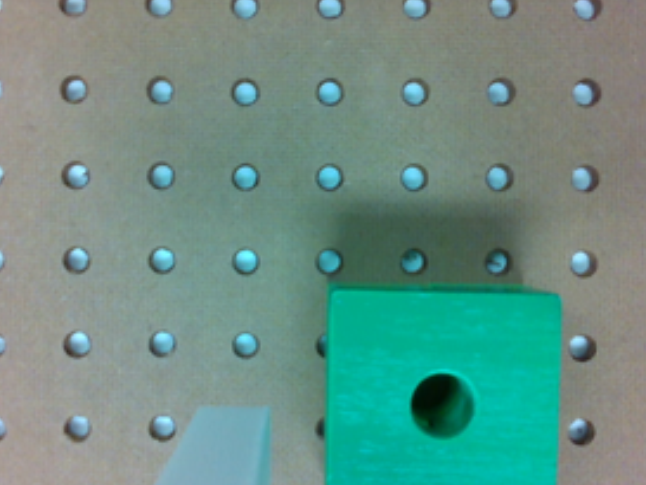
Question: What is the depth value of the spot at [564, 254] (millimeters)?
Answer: 214

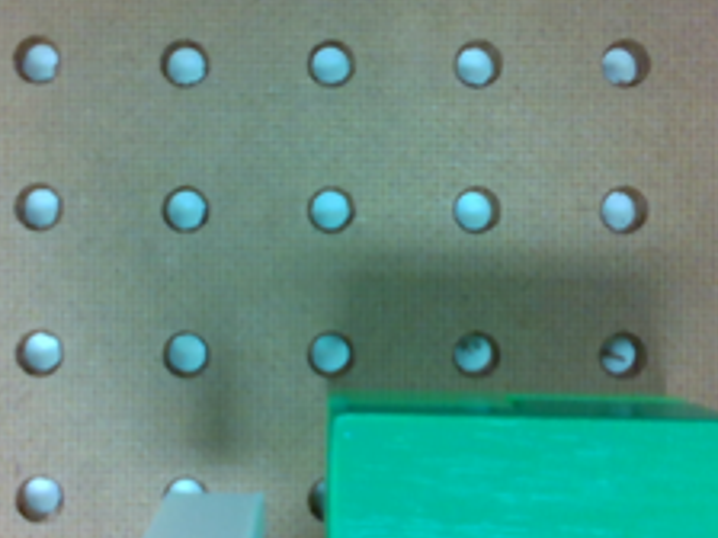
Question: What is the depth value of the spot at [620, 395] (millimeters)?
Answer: 168

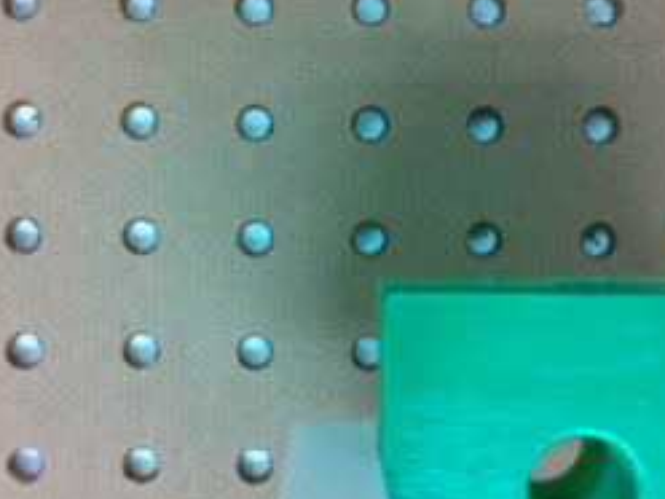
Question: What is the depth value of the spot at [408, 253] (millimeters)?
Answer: 176

